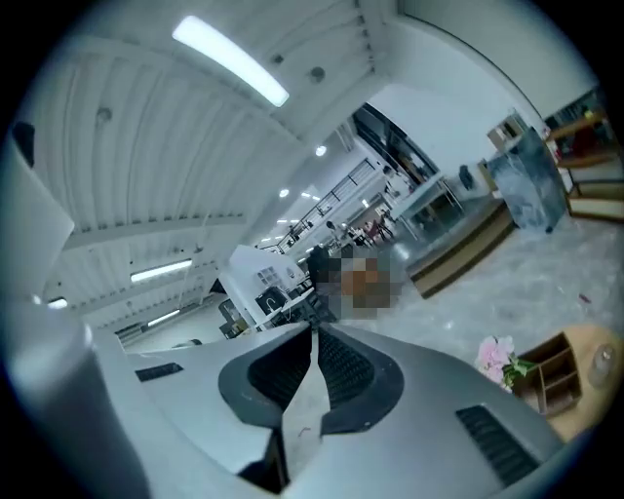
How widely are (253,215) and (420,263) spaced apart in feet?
10.152

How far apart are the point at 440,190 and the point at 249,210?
3.900m

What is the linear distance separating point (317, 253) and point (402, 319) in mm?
2195

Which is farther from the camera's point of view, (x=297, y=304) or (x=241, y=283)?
(x=241, y=283)

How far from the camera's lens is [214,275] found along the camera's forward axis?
13.181 ft

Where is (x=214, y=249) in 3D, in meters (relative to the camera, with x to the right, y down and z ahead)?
(-2.443, -0.017, 3.241)

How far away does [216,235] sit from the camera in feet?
9.421

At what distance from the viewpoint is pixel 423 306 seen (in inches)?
52.35

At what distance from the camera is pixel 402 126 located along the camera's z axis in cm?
237.1

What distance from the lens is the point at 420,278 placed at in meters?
1.660

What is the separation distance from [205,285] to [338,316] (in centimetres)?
443.0

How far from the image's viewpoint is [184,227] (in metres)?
1.858

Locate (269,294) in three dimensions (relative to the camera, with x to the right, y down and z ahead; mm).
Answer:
(-1075, 1105, 3502)

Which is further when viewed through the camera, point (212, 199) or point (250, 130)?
point (212, 199)

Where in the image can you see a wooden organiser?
(551, 383)

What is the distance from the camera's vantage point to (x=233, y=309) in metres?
4.499

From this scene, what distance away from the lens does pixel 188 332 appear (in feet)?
12.627
